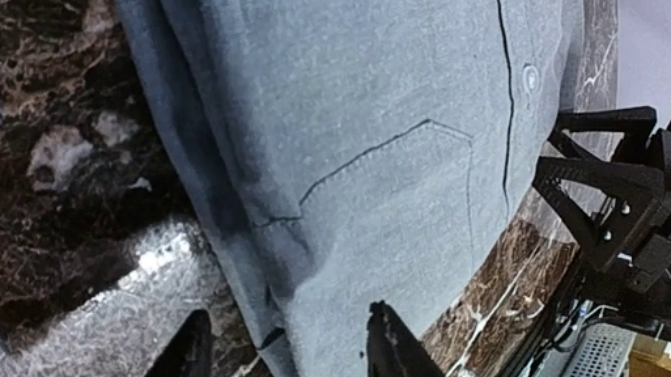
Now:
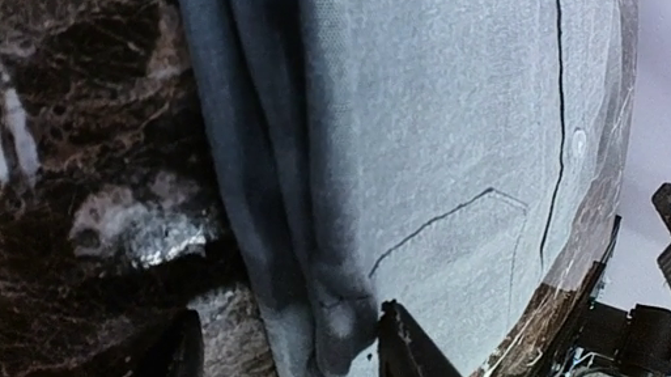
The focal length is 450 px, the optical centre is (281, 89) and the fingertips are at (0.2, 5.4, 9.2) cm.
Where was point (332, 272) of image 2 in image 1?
[255, 190]
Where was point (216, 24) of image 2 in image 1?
out of view
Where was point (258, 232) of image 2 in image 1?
[192, 162]
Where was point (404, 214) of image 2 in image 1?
[333, 142]
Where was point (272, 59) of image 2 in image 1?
[183, 4]
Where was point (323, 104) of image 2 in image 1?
[215, 31]
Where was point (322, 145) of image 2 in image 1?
[221, 69]
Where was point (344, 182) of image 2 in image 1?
[246, 100]
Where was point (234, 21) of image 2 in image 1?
out of view
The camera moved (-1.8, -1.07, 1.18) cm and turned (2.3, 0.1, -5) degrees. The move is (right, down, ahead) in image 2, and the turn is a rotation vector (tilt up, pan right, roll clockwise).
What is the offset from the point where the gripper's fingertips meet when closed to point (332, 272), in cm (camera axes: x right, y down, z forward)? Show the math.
Match in image 1: (255, 190)
Lens distortion: small
With the camera's turn undone = (255, 190) rotated by (-2.3, -0.1, 5) degrees = (244, 206)
Disparity in x = 244 − 332 = -88 px
Pixels from centre = 244 − 281 = -37 px
Depth = (focal length × move right − pixels from centre × move ahead) / disparity = (450 × (-1.8) − (-37) × 1.18) / (-88) = (-810 − (-43.66)) / (-88) = -766.34 / (-88) = 8.7 cm
Right of the camera ≈ 1.1 cm
Down from the camera ≈ 3.8 cm
Offset = (right, down, depth) − fingertips = (1.1, 3.8, 8.7) − (0.2, 5.4, 9.2) = (0.9, -1.6, -0.5) cm
Between the fingers? maybe
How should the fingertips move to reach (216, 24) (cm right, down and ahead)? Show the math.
Match in image 1: out of view, so can't triangulate
Depth ≈ 8.3 cm
Right of the camera = (x − centre x) × depth / focal length = (216 − 281) × 8.3 / 450 = -1.2 cm
Down from the camera = (y − centre y) × depth / focal length = (24 − 89) × 8.3 / 450 = -1.2 cm
Offset = (right, down, depth) − fingertips = (-1.2, -1.2, 8.3) − (0.2, 5.4, 9.2) = (-1.4, -6.6, -0.9) cm
Between the fingers? no
